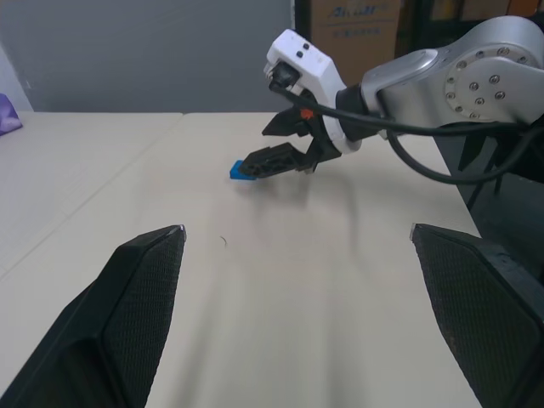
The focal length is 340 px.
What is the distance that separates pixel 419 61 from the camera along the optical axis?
242mm

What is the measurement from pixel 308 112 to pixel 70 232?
0.253 m

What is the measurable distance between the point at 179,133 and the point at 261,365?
0.415 meters

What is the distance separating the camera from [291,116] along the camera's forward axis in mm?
322

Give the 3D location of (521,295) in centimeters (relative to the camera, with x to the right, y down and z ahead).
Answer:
(4.6, 1.6, 6.1)

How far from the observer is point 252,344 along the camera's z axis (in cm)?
21.1

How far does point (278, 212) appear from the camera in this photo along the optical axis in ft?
1.079

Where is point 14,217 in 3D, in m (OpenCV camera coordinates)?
(-0.273, 0.008, 0.350)

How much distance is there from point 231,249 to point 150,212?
0.109 meters

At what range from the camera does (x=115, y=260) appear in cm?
7.3

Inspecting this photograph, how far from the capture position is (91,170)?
1.430ft

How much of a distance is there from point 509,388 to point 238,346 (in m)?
0.170

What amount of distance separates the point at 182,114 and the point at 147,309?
0.594m

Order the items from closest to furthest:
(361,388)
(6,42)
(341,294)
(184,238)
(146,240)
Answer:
(146,240)
(184,238)
(361,388)
(341,294)
(6,42)

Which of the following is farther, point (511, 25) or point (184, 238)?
point (511, 25)

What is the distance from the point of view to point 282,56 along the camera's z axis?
0.262 m

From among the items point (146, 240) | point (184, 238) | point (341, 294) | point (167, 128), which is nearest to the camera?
point (146, 240)

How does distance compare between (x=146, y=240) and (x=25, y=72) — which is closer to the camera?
(x=146, y=240)

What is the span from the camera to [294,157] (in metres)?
0.329

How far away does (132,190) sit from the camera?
0.384 m

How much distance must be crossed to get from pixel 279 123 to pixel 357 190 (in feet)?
0.348

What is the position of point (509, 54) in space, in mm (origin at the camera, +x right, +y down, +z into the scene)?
(147, -97, 205)

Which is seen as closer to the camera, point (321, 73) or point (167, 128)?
point (321, 73)
